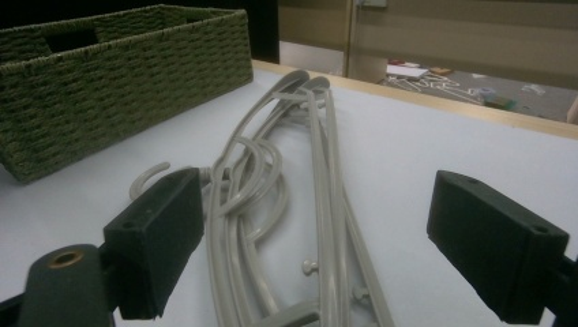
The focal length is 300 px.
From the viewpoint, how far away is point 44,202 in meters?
0.301

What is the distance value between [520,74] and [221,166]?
159.1cm

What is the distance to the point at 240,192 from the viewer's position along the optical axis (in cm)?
26.9

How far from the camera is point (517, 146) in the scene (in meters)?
0.347

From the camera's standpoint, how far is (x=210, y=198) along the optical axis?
276 mm

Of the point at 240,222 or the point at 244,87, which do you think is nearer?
the point at 240,222

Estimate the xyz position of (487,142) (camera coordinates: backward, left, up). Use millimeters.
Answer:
(-357, -241, 25)

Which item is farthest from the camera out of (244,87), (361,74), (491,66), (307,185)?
(361,74)

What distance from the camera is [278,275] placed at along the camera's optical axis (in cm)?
22.4

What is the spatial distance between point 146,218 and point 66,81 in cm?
34.7

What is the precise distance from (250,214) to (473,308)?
0.184 m

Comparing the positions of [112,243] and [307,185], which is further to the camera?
[307,185]

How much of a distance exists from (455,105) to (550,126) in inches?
4.93

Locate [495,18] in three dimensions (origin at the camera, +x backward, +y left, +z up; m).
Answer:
(-1.306, -0.919, 0.644)

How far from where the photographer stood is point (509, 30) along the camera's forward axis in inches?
50.96

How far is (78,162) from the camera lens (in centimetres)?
35.6

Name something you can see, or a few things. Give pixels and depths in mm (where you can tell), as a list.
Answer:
- basket (123, 75): 371 mm
- hangers (300, 198)

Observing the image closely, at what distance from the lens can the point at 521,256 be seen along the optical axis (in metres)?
0.068
